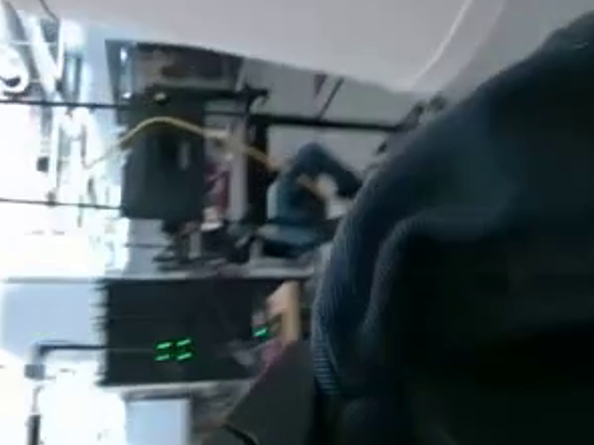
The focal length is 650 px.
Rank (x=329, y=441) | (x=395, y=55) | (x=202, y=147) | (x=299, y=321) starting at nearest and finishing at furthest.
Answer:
(x=329, y=441) → (x=395, y=55) → (x=299, y=321) → (x=202, y=147)

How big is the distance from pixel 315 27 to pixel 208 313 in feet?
9.977

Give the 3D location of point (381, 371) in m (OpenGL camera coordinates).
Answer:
(0.012, -0.020, -0.089)

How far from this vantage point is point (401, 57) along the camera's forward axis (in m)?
0.312

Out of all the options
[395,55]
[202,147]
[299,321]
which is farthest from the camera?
[202,147]

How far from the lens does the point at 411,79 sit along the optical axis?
32.9cm

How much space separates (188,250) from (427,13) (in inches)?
130.42

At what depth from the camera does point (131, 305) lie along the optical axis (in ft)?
10.610

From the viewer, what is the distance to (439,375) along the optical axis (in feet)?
0.300

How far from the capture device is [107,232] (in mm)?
3547

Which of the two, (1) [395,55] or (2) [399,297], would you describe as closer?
(2) [399,297]

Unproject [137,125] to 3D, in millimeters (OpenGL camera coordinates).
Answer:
(-740, 447, -3038)

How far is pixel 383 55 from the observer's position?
31.1cm

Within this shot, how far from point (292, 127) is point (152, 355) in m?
1.340

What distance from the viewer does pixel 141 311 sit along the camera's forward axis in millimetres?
3238

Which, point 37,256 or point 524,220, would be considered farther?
point 37,256

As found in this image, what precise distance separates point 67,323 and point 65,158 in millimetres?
892

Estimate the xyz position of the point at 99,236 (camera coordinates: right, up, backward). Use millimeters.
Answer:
(-1080, -79, -3549)

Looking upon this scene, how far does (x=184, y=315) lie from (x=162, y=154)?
810 mm

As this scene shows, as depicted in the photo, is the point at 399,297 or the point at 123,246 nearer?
the point at 399,297

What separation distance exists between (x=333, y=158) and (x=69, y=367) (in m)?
1.805

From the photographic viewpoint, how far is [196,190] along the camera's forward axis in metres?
3.090

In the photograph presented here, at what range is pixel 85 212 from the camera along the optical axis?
11.546ft
